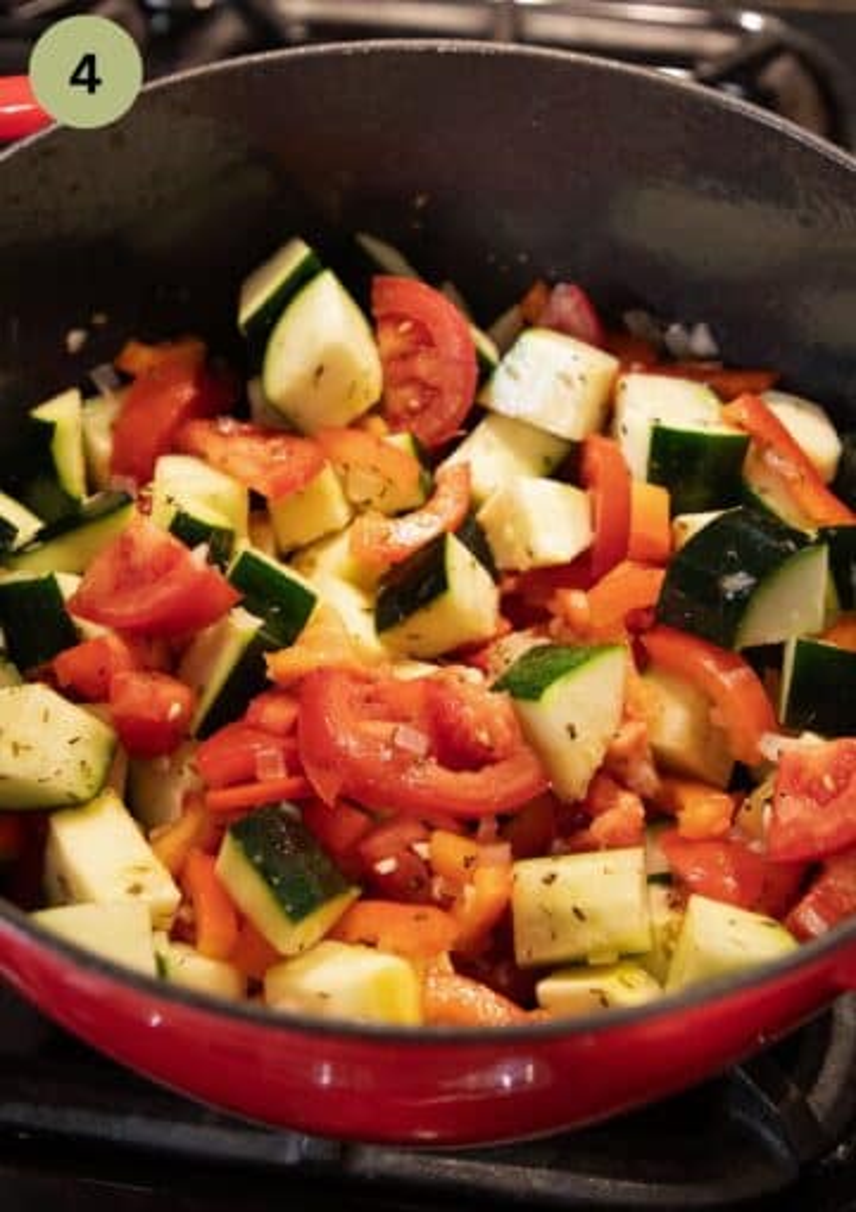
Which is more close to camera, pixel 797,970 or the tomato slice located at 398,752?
pixel 797,970
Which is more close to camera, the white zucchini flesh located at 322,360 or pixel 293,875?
pixel 293,875
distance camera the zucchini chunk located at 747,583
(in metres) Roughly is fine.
0.66
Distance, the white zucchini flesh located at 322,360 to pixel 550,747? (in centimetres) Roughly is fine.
14
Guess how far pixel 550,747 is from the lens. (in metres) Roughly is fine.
0.63
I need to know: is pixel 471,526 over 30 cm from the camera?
yes
